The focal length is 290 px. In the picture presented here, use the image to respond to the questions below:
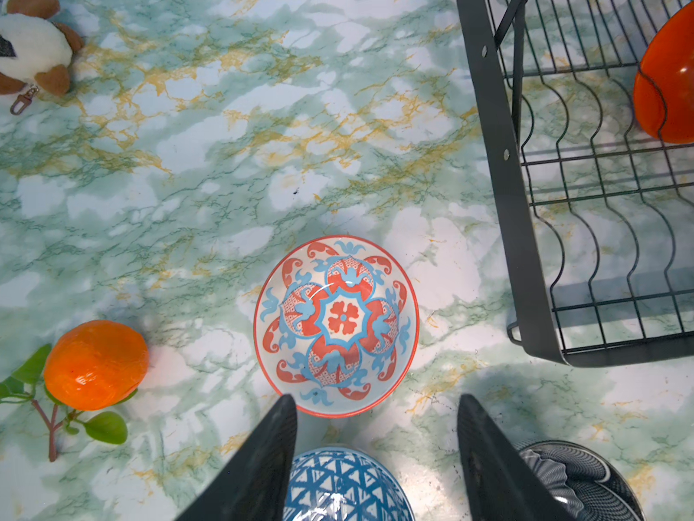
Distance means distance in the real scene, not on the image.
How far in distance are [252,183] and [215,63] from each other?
0.137 metres

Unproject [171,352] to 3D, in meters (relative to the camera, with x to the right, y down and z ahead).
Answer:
(-0.158, 0.077, 0.283)

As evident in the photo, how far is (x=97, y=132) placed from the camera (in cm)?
31.9

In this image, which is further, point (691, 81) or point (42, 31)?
point (42, 31)

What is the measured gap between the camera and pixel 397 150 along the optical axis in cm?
29.5

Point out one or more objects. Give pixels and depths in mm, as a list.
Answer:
- red-blue floral bowl (336, 324): 268 mm

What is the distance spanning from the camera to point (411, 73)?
0.307 meters

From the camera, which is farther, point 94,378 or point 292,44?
point 292,44

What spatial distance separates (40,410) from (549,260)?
475mm

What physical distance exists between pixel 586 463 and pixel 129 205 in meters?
0.445

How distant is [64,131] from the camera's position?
0.323 m

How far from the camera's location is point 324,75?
31.2 centimetres

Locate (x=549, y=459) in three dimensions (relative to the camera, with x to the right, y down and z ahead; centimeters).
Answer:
(16.0, 14.6, 22.4)

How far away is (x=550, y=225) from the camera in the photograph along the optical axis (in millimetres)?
272

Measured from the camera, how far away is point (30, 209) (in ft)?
1.035

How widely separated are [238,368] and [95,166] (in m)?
0.243

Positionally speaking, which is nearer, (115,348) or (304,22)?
(115,348)

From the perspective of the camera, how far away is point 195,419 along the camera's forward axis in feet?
0.895
